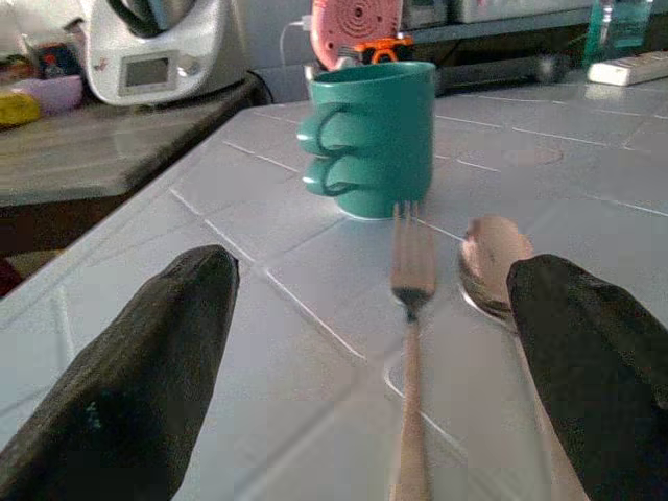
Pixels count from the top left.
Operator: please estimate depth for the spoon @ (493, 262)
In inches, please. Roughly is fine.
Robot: It's 8 inches away.
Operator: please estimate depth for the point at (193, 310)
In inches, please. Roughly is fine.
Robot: It's 3 inches away.
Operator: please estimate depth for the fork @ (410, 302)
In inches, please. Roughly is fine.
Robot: It's 8 inches away.
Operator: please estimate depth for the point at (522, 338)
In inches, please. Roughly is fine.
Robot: It's 4 inches away.
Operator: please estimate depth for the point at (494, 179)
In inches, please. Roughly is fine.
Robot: It's 13 inches away.
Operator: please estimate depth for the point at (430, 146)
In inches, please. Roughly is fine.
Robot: It's 11 inches away.
